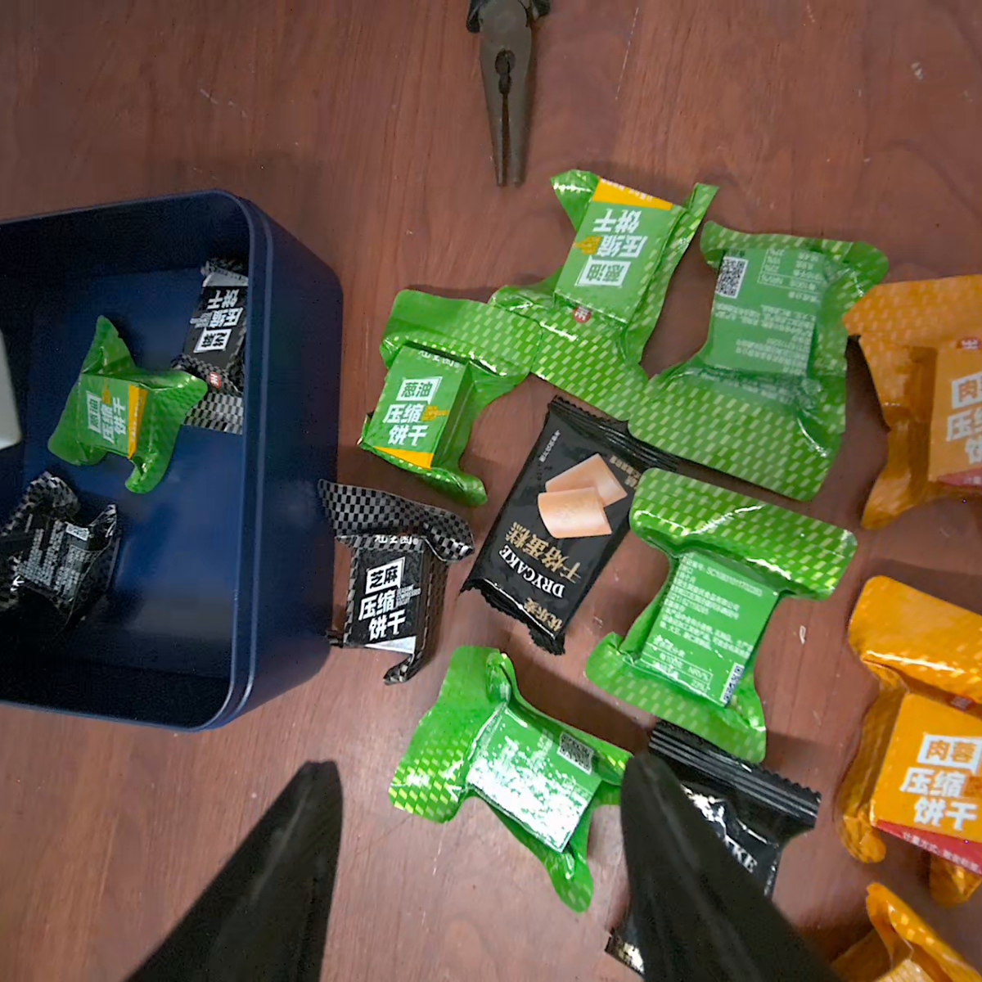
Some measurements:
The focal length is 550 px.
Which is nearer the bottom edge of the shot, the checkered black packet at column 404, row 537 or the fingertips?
The fingertips are nearer the bottom of the shot than the checkered black packet at column 404, row 537.
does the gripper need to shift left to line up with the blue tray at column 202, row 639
yes
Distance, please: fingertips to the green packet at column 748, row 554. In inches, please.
It's 5.2 in.
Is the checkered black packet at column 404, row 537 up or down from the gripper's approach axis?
Move the gripper down.
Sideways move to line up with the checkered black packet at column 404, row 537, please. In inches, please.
From here, 1.4 in to the left.
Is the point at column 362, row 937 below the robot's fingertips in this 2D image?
Yes.
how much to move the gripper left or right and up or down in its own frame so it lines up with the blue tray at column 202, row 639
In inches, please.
Go 5.3 in to the left and 3.4 in down.
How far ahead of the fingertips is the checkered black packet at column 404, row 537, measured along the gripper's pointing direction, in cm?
Approx. 12.3 cm.
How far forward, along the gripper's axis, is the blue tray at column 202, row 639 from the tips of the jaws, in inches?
About 5.3 in.
